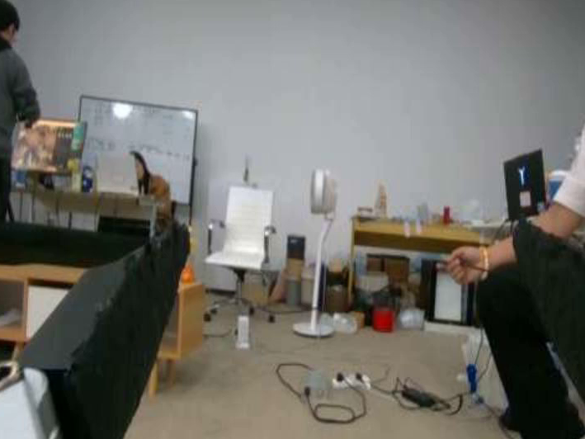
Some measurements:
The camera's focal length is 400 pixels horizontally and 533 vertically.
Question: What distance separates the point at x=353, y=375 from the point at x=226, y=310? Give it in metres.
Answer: 1.828 m

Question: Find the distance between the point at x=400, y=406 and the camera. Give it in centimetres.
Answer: 201.2 cm

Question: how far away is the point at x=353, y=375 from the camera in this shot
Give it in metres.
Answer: 2.302 m

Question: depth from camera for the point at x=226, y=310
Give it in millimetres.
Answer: 3847 mm

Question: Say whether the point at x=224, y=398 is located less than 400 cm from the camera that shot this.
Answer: Yes

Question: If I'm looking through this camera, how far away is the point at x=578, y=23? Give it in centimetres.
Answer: 475.3 cm

